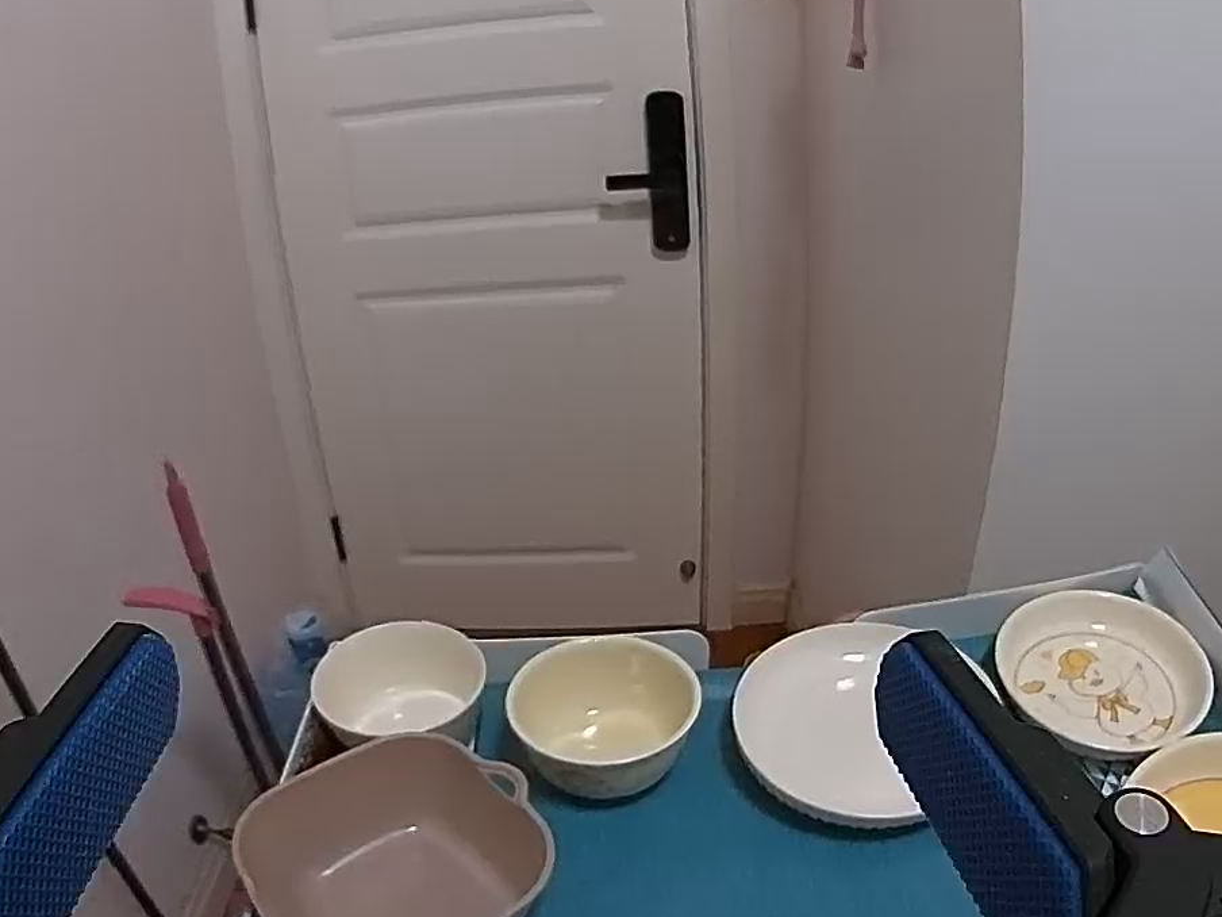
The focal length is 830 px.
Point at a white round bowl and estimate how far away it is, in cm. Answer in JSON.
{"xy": [399, 686], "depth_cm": 51.2}
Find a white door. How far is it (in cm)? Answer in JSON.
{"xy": [477, 111], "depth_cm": 125.8}
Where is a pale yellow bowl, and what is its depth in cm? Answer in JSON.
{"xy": [602, 716], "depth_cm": 48.7}
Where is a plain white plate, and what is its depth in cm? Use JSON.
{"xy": [829, 720], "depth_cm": 47.5}
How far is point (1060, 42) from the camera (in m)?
0.503
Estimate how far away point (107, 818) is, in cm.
8.4
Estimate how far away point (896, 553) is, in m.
0.924
